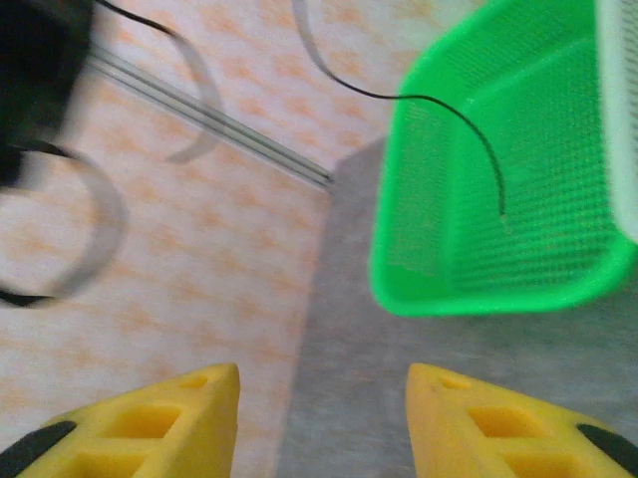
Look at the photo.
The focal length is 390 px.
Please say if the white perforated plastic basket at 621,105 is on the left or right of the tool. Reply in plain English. From the hand's current position, the white perforated plastic basket is to the right.
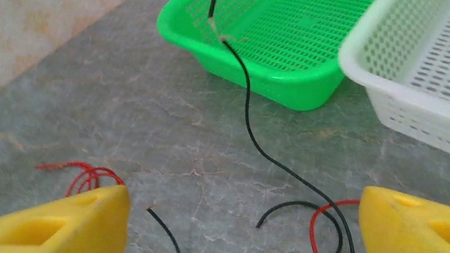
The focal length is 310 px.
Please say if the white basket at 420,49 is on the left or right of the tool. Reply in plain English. From the hand's current position, the white basket is to the right.
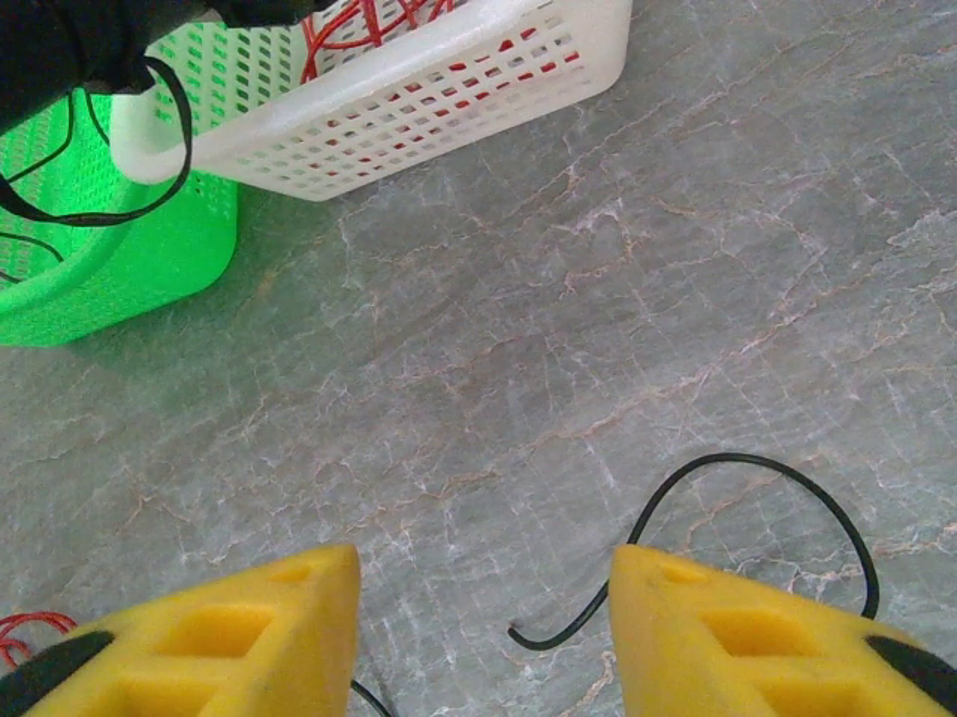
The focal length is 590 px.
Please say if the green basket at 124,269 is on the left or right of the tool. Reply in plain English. From the hand's current position, the green basket at 124,269 is to the left.
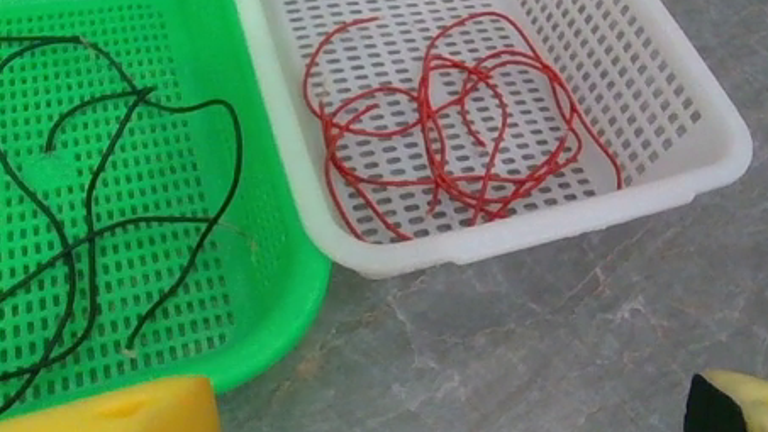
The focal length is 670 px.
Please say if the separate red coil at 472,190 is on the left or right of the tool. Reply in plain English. From the hand's current position, the separate red coil is to the right.
